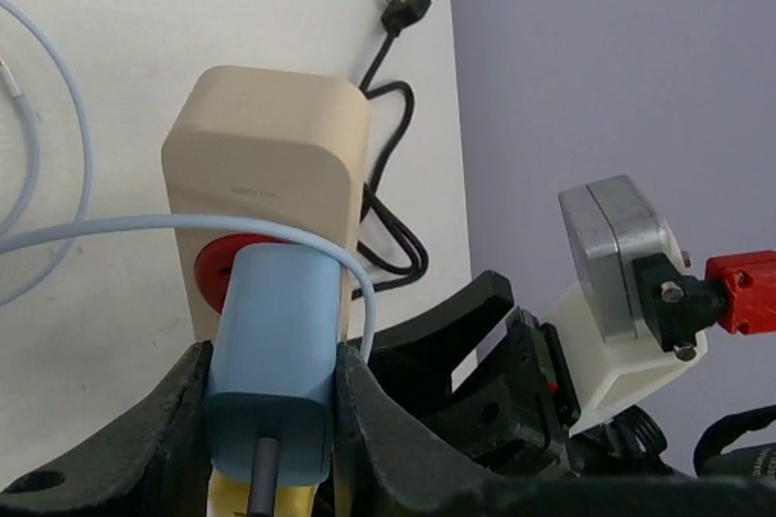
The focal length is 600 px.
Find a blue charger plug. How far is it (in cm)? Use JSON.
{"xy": [273, 368], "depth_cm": 12.1}
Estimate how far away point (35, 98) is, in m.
0.275
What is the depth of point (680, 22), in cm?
53.4
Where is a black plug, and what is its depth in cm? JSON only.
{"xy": [411, 3], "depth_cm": 48.0}
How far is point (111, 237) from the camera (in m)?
0.307
